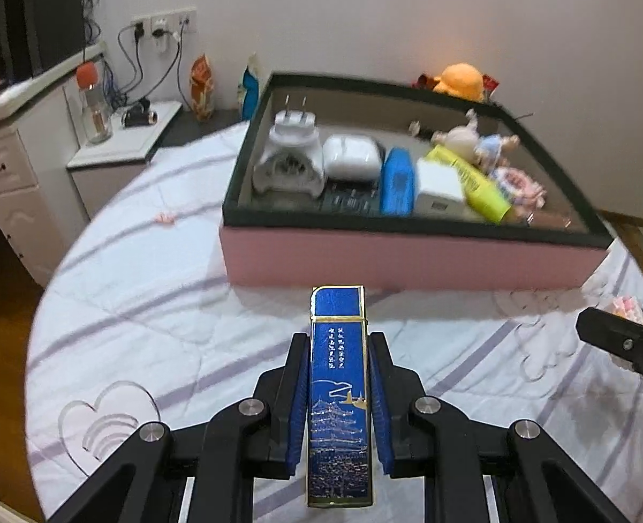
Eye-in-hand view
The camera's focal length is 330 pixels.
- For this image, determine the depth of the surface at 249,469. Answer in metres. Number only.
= 0.067
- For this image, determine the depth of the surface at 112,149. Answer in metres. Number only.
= 0.798
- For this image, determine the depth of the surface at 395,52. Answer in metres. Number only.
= 0.953
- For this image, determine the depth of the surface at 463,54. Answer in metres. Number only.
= 0.946
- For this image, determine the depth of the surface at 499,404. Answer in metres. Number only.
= 0.155
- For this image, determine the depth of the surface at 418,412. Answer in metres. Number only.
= 0.074
